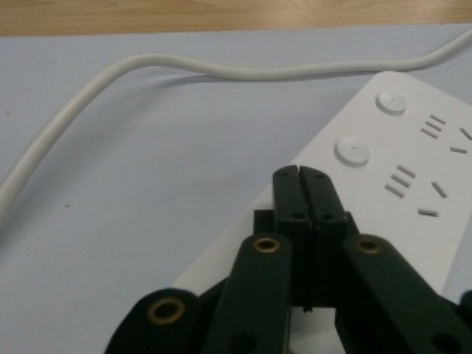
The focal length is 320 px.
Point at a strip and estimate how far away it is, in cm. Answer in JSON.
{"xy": [409, 180], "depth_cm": 12.9}
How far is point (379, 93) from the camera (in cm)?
15.8
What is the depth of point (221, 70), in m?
0.194
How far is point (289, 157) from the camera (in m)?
0.169
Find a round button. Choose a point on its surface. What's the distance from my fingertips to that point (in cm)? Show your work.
Where the fingertips would meet: at (293, 198), depth ≈ 11.4 cm
Round button: at (353, 151), depth ≈ 13.2 cm
Forward = object depth − fingertip depth = 13.2 − 11.4 = 1.8 cm
Right of the fingertips ≈ 2.6 cm
Down from the fingertips ≈ -1.8 cm
Distance = √(forward² + right² + down²) = √(1.8² + 2.6² + (-1.8)²) = 3.6 cm
